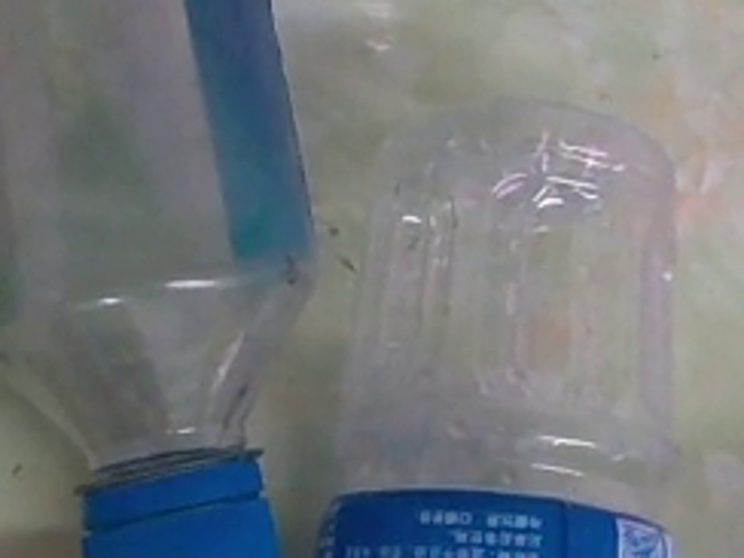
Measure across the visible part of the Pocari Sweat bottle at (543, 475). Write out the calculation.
Real size ≈ 6.2 cm
Edge pixels: (324, 475), (675, 475)
Size in pixels = 675 − 324 = 351 px
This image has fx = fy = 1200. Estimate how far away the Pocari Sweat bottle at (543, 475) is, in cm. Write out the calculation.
Depth = focal length × real size / size in pixels = 1200 × 6.2 / 351 = 21.2 cm
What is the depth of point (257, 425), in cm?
23.9
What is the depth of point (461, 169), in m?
0.220
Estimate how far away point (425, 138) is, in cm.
23.5
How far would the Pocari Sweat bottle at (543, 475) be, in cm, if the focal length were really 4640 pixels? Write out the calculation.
Depth = focal length × real size / size in pixels = 4640 × 6.2 / 351 = 82.0 cm
